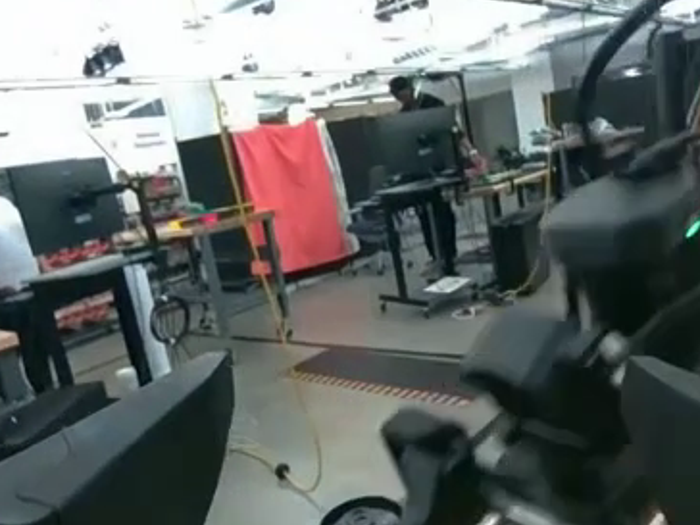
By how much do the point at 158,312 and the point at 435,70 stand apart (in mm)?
3495

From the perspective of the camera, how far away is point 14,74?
4.749 meters

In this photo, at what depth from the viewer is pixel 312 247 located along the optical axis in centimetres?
597.2

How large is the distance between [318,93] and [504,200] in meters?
1.962

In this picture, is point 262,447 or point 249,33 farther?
point 249,33

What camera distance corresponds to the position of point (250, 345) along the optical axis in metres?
4.768

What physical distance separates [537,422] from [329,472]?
101.84 inches

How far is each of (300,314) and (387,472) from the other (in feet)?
9.377

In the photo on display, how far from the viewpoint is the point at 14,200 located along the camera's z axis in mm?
2873

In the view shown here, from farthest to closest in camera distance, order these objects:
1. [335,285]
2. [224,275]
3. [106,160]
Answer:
[335,285]
[224,275]
[106,160]

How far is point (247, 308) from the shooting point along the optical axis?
5130mm

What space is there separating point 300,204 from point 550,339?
5730 mm

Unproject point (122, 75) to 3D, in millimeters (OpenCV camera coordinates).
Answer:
(-1814, -1486, 5049)

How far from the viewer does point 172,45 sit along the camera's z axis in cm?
518.6

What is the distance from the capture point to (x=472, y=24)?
5.726m

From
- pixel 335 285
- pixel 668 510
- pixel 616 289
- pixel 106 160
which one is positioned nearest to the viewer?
pixel 668 510

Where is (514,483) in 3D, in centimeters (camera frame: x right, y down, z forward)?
(7.0, 9.4, 25.9)

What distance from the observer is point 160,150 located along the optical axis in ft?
17.038

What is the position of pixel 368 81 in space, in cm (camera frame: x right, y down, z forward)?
(17.5, -167.8, 582.3)

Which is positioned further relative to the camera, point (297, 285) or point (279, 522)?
point (297, 285)

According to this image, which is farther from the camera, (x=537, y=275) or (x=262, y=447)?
(x=537, y=275)

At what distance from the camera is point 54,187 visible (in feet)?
10.107

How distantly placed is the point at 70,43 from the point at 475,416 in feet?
13.704
